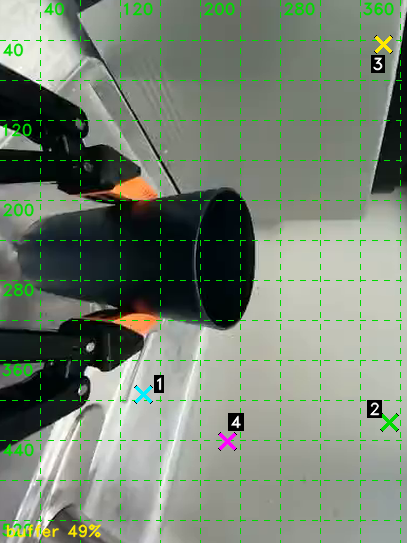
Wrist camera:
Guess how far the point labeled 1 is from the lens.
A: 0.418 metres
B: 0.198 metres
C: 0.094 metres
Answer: A
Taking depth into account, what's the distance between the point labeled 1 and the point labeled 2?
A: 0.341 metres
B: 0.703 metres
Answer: A
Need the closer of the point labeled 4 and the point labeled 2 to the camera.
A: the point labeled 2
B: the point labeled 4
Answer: A
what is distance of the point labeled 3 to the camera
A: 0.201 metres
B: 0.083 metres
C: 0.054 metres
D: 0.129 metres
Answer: A
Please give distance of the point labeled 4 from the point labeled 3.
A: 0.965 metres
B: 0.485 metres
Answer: B
